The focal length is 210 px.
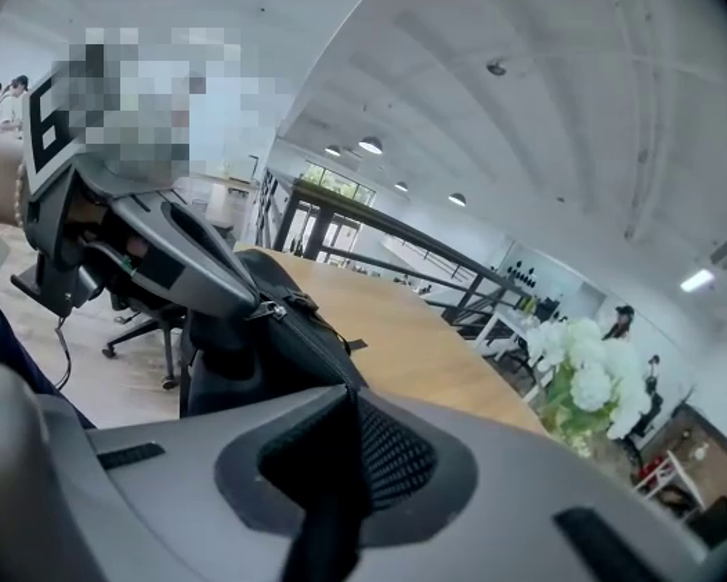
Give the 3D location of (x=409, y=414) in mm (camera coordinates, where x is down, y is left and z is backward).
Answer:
(52, -20, -81)

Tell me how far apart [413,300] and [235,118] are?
5.34 meters

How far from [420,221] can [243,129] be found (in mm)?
5334

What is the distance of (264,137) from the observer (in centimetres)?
373.0

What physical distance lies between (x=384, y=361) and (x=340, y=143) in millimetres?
6623

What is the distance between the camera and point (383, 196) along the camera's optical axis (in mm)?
6276

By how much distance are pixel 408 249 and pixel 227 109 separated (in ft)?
19.75

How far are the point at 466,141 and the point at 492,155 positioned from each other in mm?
663

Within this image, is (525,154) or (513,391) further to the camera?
(525,154)

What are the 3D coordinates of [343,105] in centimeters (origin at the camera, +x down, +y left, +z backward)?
(-415.8, 40.0, -371.7)

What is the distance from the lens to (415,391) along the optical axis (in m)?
0.39

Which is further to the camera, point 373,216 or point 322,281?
point 373,216

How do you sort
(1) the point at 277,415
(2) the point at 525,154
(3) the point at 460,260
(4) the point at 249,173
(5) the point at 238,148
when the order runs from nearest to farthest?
(1) the point at 277,415 < (3) the point at 460,260 < (4) the point at 249,173 < (2) the point at 525,154 < (5) the point at 238,148

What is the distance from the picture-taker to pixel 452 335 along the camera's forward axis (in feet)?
2.34

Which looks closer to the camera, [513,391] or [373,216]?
[513,391]

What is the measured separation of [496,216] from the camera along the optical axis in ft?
17.88

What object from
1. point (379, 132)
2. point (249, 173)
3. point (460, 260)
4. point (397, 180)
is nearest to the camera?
point (460, 260)

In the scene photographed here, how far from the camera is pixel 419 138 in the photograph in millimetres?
4272

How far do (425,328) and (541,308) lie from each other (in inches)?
123.67

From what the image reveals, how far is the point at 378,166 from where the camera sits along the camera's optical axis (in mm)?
5841

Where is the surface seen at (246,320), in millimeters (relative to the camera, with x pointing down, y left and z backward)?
(21, 82, -133)

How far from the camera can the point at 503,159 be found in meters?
3.65

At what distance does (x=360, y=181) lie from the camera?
20.226ft
